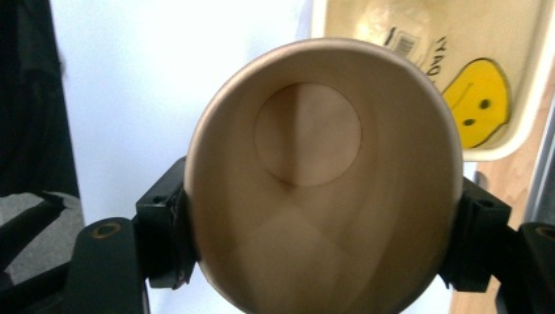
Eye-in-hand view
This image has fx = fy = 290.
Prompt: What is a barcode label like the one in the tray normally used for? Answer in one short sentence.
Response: It is scanned to identify a product.

Prompt: In the actual world, the cup at column 321, row 177 is how far from the bin at column 517, row 131?
Response: 158 mm

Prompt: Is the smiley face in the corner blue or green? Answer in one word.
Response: Yellow

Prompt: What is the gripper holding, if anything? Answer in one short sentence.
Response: It is holding a round, brownish cup-like container between its black fingers.

Prompt: Okay, the cup at column 321, row 177 versus the point at column 207, row 56: which one's closer to the camera?
Response: the cup at column 321, row 177

